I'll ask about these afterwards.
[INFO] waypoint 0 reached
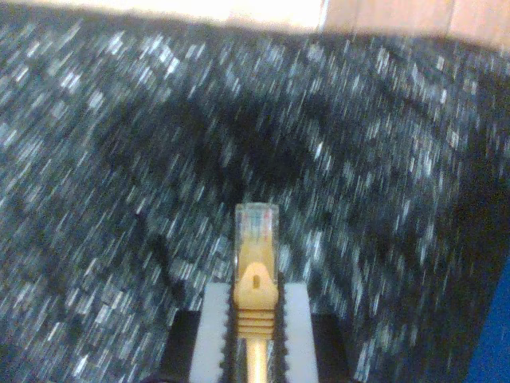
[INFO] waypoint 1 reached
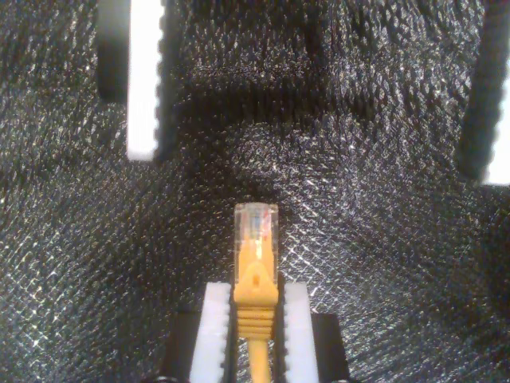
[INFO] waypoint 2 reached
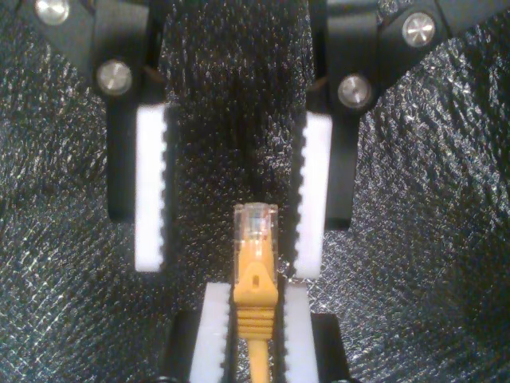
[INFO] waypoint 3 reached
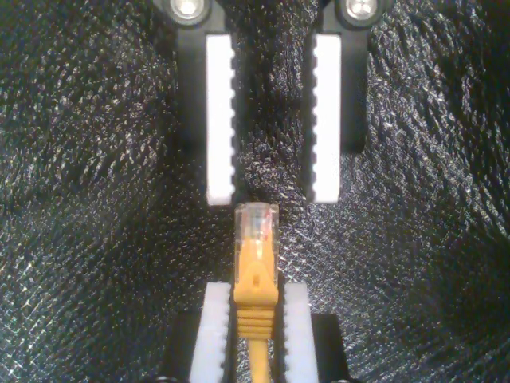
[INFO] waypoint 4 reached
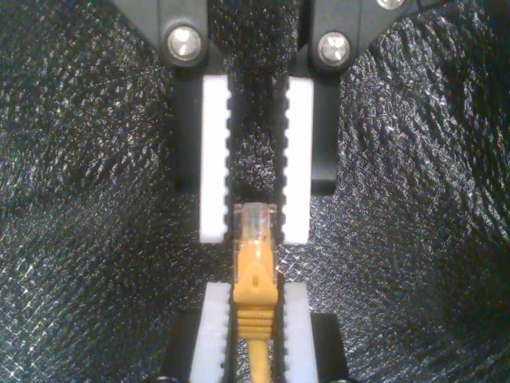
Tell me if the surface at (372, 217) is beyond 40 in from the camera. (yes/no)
No
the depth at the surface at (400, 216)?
Approx. 17.0 in
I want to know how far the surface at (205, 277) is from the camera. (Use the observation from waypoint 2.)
Approx. 15.9 in
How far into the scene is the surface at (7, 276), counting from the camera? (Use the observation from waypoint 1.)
Approx. 15.6 in
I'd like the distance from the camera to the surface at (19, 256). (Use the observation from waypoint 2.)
Approx. 16.0 in
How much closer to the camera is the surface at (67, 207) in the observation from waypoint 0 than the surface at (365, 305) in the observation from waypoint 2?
9.7 in
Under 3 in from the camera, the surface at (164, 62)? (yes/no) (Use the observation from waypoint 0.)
No
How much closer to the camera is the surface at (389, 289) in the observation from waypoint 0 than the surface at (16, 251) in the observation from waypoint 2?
8.6 in
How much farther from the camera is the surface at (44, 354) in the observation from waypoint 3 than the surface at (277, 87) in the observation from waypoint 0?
10.2 in
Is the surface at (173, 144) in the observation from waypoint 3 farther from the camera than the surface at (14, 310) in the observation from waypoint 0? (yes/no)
Yes
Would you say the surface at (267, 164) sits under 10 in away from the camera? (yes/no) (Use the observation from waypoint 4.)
No
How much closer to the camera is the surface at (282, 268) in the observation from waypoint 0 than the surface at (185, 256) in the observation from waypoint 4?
9.7 in
